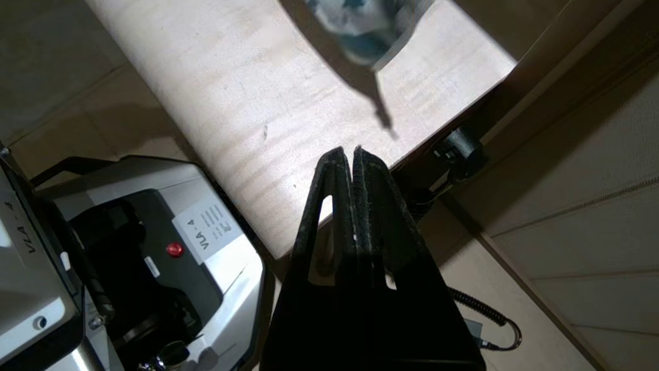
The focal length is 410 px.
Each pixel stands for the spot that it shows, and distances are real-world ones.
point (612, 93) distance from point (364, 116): 0.359 metres
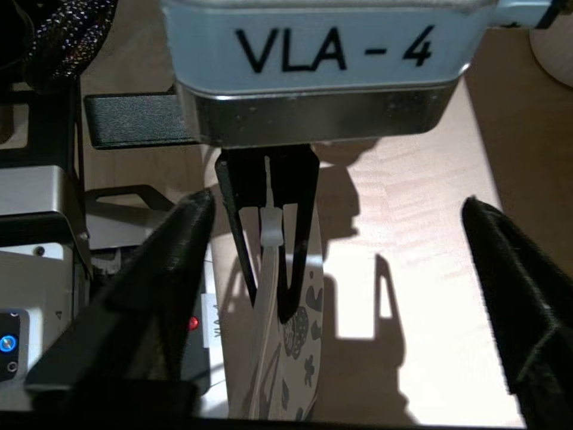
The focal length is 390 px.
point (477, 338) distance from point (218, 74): 0.265 metres
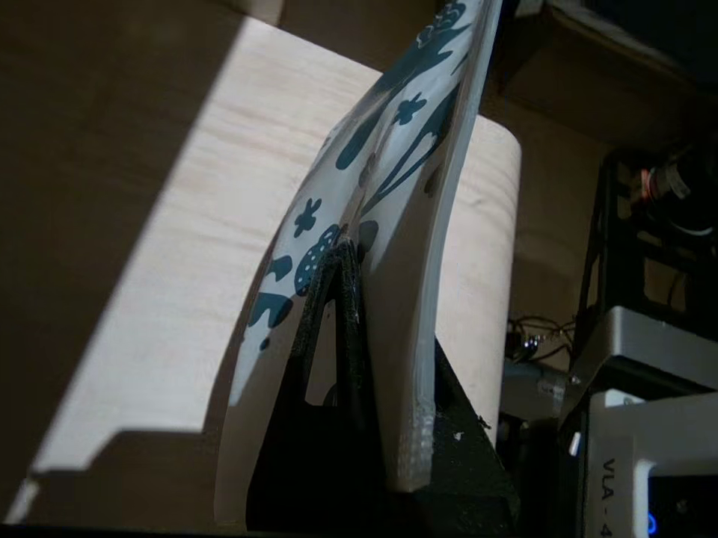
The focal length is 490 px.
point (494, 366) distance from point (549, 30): 1.259 metres
